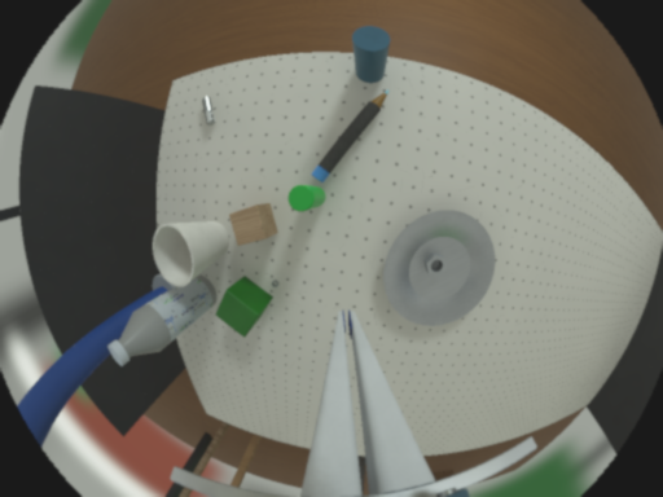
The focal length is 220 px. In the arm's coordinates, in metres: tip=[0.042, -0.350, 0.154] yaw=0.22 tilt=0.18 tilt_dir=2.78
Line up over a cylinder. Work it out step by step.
Cylinder: at (306, 197)
Going straight down, the gripper lands at: (355, 250)
Gap right in the picture ≈ -0.045 m
Gap up in the picture ≈ 0.070 m
Picture right, in the arm's axes = (cos(yaw), sin(yaw)) = (cos(0.22), sin(0.22)) = (0.976, 0.218)
Picture up, in the arm's axes = (-sin(yaw), cos(yaw)) = (-0.218, 0.976)
Move = gap right · picture right + gap up · picture up = -0.045 · (0.976, 0.218) + 0.070 · (-0.218, 0.976) = (-0.059, 0.059) m
Goal = tip + move = (0.042, -0.350) + (-0.059, 0.059) = (-0.017, -0.291) m
Distance to move = √((-0.059)² + 0.059²) = 0.083 m
Lined up to begin with (within 0.02 m)? 0.083 ≥ 0.02, so no
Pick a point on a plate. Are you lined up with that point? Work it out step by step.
Plate: at (459, 278)
Going straight down, the gripper lands at: (355, 250)
Gap right in the picture ≈ 0.148 m
Gap up in the picture ≈ -0.037 m
Picture right, in the arm's axes = (cos(yaw), sin(yaw)) = (cos(0.22), sin(0.22)) = (0.976, 0.218)
Picture up, in the arm's axes = (-sin(yaw), cos(yaw)) = (-0.218, 0.976)
Move = gap right · picture right + gap up · picture up = 0.148 · (0.976, 0.218) + (-0.037) · (-0.218, 0.976) = (0.153, -0.004) m
Goal = tip + move = (0.042, -0.350) + (0.153, -0.004) = (0.195, -0.354) m
Distance to move = √(0.153² + (-0.004)²) = 0.153 m
Lined up (within 0.02 m)? 0.153 ≥ 0.02, so no
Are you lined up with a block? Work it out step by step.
Block: at (253, 224)
Going straight down, the gripper lands at: (355, 250)
Gap right in the picture ≈ -0.119 m
Gap up in the picture ≈ 0.040 m
Picture right, in the arm's axes = (cos(yaw), sin(yaw)) = (cos(0.22), sin(0.22)) = (0.976, 0.218)
Picture up, in the arm's axes = (-sin(yaw), cos(yaw)) = (-0.218, 0.976)
Move = gap right · picture right + gap up · picture up = -0.119 · (0.976, 0.218) + 0.040 · (-0.218, 0.976) = (-0.125, 0.013) m
Goal = tip + move = (0.042, -0.350) + (-0.125, 0.013) = (-0.083, -0.337) m
Distance to move = √((-0.125)² + 0.013²) = 0.126 m
Lined up (within 0.02 m)? 0.126 ≥ 0.02, so no
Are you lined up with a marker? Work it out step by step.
Marker: at (348, 137)
Going straight down, the gripper lands at: (355, 250)
Gap right in the picture ≈ -0.006 m
Gap up in the picture ≈ 0.140 m
Picture right, in the arm's axes = (cos(yaw), sin(yaw)) = (cos(0.22), sin(0.22)) = (0.976, 0.218)
Picture up, in the arm's axes = (-sin(yaw), cos(yaw)) = (-0.218, 0.976)
Move = gap right · picture right + gap up · picture up = -0.006 · (0.976, 0.218) + 0.140 · (-0.218, 0.976) = (-0.036, 0.135) m
Goal = tip + move = (0.042, -0.350) + (-0.036, 0.135) = (0.006, -0.215) m
Distance to move = √((-0.036)² + 0.135²) = 0.140 m
Lined up (within 0.02 m)? 0.140 ≥ 0.02, so no
